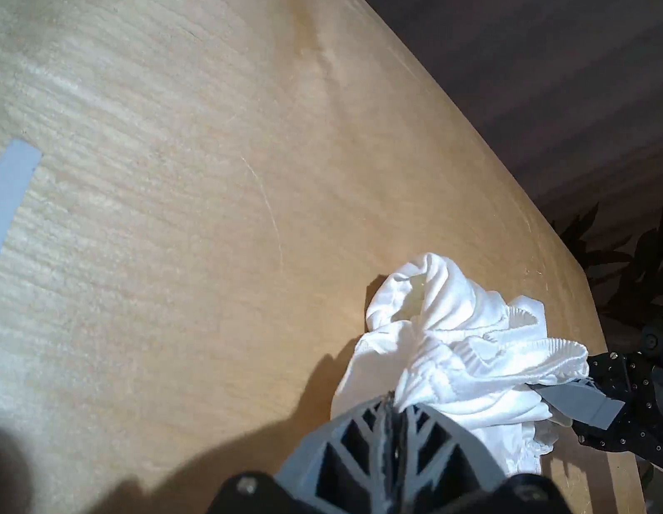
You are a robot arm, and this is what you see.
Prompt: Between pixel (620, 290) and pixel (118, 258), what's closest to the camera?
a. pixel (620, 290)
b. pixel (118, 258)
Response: b. pixel (118, 258)

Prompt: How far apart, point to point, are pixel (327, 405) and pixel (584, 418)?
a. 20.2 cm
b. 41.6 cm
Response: a. 20.2 cm

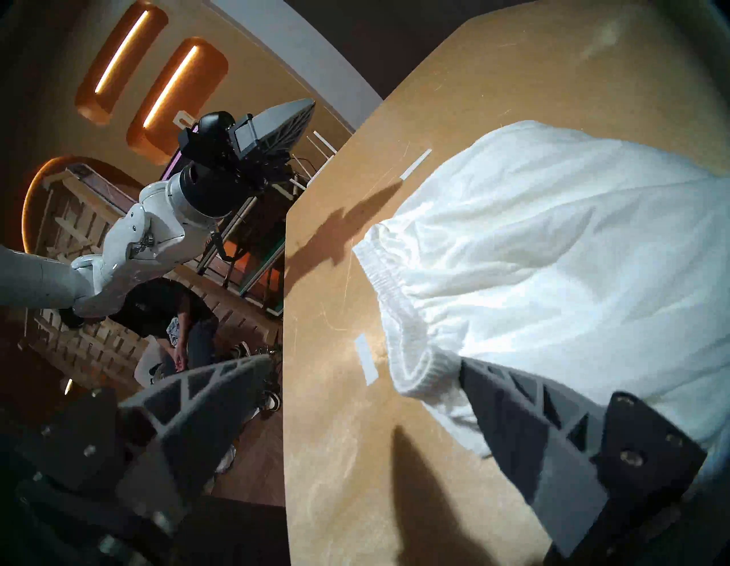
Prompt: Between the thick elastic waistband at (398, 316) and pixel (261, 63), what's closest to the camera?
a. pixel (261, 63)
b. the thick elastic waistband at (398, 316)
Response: b. the thick elastic waistband at (398, 316)

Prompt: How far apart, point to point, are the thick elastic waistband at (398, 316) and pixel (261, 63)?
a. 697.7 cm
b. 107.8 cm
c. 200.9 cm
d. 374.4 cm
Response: c. 200.9 cm

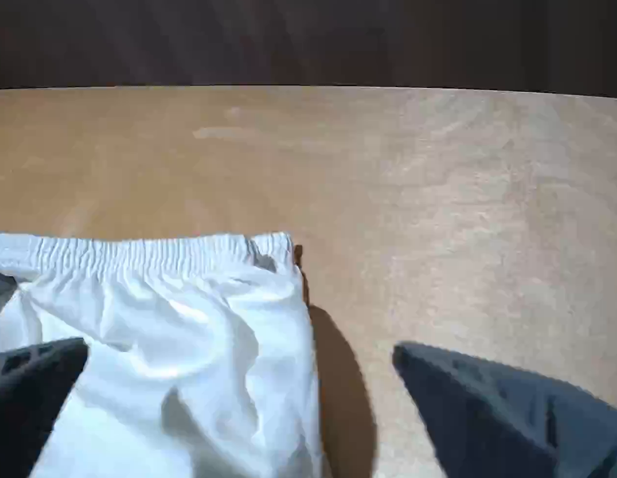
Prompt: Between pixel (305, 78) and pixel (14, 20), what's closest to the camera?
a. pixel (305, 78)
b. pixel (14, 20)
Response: a. pixel (305, 78)

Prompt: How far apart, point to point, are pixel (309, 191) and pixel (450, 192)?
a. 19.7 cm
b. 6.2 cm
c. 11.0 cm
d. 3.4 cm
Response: b. 6.2 cm

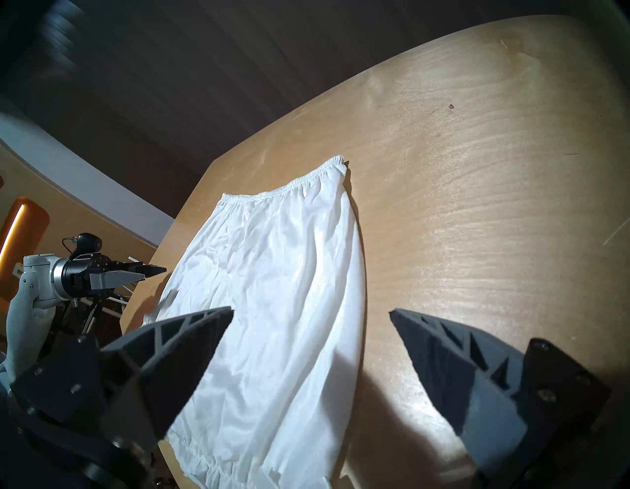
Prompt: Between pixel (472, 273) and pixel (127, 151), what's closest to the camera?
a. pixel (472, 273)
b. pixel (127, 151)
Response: a. pixel (472, 273)

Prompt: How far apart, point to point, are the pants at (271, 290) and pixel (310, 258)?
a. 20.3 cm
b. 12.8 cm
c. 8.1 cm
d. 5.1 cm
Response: d. 5.1 cm

